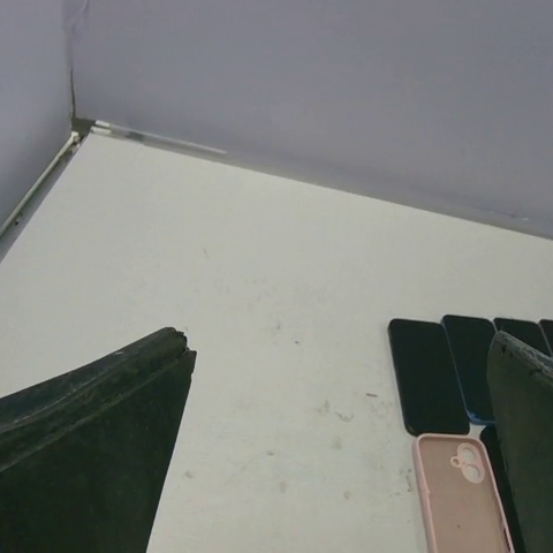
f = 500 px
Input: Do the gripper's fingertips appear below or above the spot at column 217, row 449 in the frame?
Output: Above
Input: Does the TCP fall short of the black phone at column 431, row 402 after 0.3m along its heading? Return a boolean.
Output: False
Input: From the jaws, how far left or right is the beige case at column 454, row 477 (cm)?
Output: Right 10cm
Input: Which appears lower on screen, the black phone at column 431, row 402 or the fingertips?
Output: The black phone at column 431, row 402
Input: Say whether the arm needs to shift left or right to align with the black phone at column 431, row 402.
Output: Right
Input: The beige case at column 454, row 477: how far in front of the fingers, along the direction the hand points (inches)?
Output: 3in
